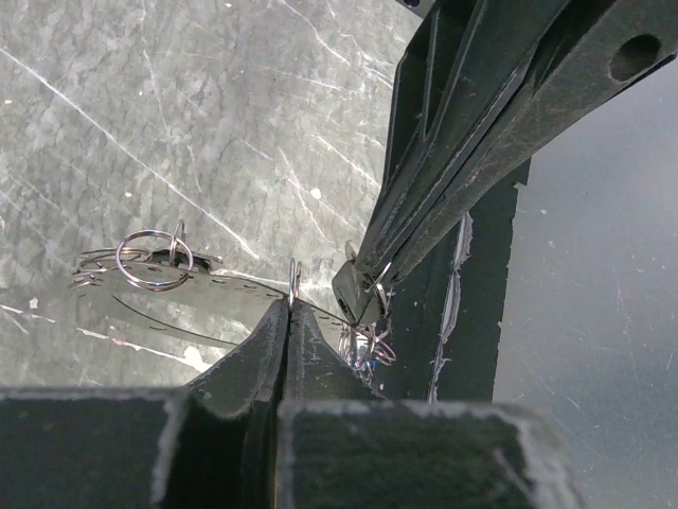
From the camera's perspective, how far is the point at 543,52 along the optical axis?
104 millimetres

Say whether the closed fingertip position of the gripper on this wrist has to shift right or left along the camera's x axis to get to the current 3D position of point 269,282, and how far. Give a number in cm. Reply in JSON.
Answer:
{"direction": "left", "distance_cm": 4.3}

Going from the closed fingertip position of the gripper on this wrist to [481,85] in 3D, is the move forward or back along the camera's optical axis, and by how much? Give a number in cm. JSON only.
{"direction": "back", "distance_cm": 4.1}

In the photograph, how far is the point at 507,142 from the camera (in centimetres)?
11.2

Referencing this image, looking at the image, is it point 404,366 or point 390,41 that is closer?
point 404,366

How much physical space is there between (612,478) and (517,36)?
1.419 feet

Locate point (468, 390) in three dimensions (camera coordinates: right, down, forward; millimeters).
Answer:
(109, 115, 391)

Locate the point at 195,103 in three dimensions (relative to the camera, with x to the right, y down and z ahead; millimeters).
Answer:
(-131, -138, 411)

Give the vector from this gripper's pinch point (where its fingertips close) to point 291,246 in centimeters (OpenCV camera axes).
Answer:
(-2.6, -2.5, 24.6)

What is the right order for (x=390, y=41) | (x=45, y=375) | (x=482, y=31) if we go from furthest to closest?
1. (x=390, y=41)
2. (x=45, y=375)
3. (x=482, y=31)

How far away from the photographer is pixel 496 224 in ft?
1.47

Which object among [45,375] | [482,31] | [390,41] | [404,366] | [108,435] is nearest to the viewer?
[108,435]

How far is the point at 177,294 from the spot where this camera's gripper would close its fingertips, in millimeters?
239

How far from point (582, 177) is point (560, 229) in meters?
0.07

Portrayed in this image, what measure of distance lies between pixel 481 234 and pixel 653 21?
1.158 feet

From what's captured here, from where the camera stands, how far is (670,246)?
0.49m

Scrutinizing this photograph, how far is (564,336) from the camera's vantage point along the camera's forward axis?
0.43 m

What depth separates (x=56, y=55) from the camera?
1.285 feet

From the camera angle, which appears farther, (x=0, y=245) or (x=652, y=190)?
(x=652, y=190)

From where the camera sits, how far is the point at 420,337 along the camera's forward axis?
1.300 ft

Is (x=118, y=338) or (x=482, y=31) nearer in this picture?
(x=482, y=31)

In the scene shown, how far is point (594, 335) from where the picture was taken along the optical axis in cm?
43.9

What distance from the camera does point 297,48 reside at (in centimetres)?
45.6

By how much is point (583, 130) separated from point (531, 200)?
119 millimetres

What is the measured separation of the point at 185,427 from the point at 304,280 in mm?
354

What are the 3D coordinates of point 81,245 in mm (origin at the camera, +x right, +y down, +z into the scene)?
(-205, -7, 351)

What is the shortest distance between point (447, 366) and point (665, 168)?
35.7 centimetres
